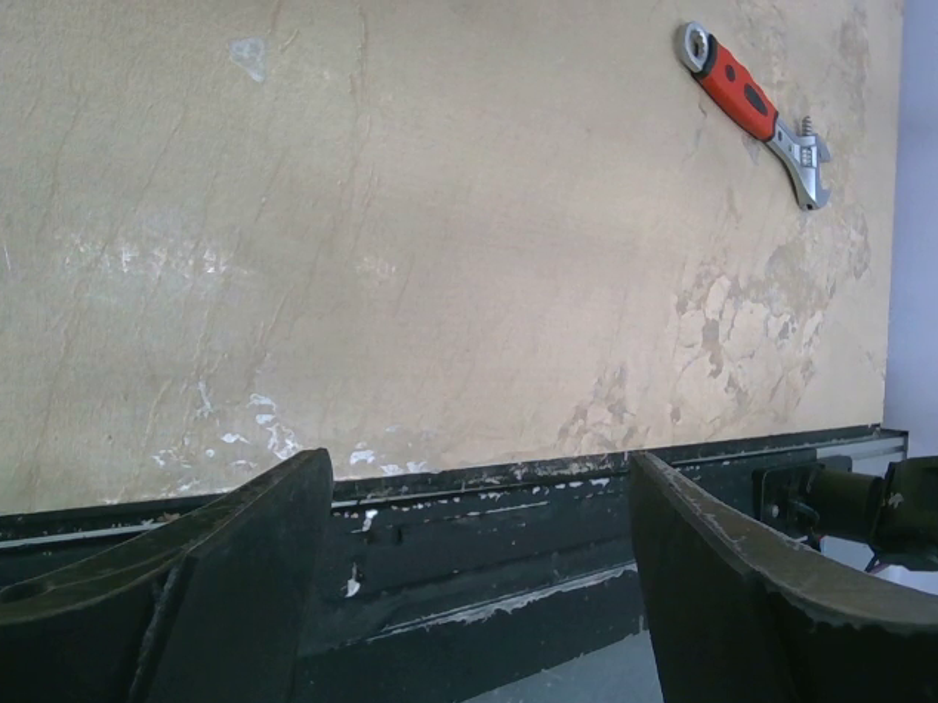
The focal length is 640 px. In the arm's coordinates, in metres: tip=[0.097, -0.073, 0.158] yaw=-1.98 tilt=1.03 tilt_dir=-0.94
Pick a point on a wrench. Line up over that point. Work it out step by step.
Wrench: at (721, 74)
Spot straight below the gripper: (245, 411)
Gap right in the image: about 0.340 m
Gap up in the image: about 0.236 m
Image right, in the arm's axes = (cos(yaw), sin(yaw)) = (cos(-1.98), sin(-1.98)) = (-0.398, -0.917)
Image up, in the arm's axes = (-sin(yaw), cos(yaw)) = (0.917, -0.398)
Move = gap right * image right + gap up * image up = 0.340 * (-0.398, -0.917) + 0.236 * (0.917, -0.398) = (0.081, -0.406) m
Goal = tip + move = (0.097, -0.073) + (0.081, -0.406) = (0.178, -0.479) m
Distance to move = sqrt(0.081^2 + (-0.406)^2) = 0.414 m
Lined up already (within 0.02 m)? 0.414 >= 0.02, so no
